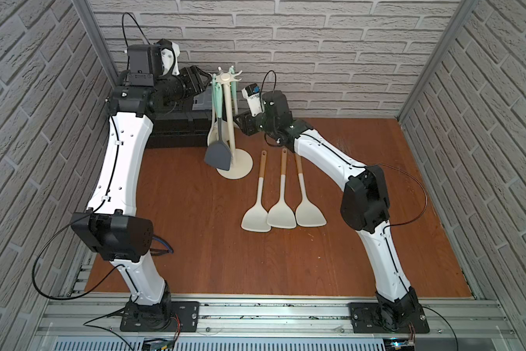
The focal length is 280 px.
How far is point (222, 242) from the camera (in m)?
0.89
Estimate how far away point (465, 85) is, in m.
0.90
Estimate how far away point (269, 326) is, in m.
0.75
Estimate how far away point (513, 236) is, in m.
0.73
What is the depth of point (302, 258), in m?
0.86
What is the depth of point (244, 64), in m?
1.07
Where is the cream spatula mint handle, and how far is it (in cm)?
(233, 85), 83.0 cm
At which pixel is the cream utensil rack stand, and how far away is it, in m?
(241, 165), 1.066 m
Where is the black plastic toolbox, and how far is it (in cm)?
(177, 129), 102.6 cm
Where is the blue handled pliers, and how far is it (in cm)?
(154, 251), 86.8 cm
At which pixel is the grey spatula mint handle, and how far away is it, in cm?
(218, 154), 91.6 cm
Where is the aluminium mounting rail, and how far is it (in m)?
(93, 318), 0.624 m
